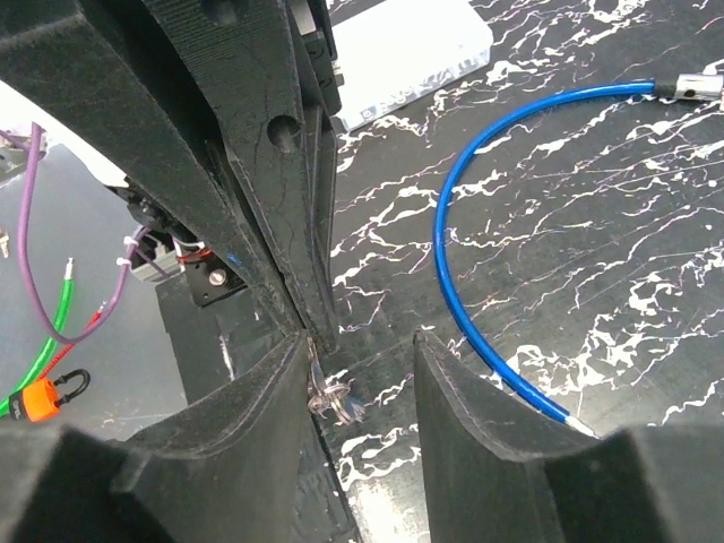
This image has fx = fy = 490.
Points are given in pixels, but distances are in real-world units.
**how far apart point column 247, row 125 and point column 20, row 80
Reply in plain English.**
They're about 1.7 inches apart.

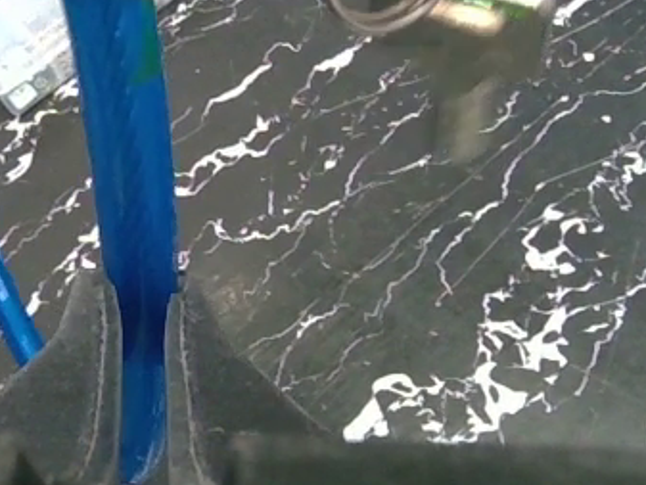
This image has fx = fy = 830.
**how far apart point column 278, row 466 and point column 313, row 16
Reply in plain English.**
They're about 23.1 inches apart.

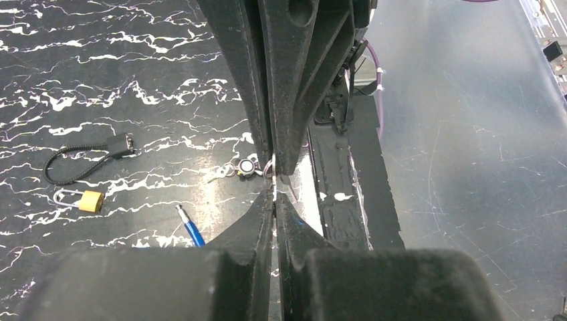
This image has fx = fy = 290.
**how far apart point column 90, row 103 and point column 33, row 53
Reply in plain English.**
They're about 6.2 inches apart.

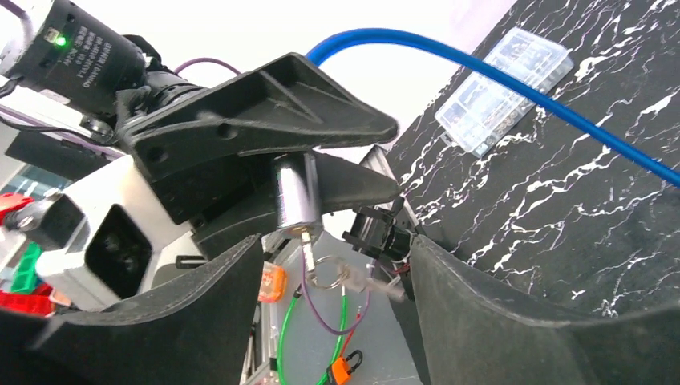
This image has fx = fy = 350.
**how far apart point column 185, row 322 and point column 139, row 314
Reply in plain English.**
They're about 0.4 inches apart.

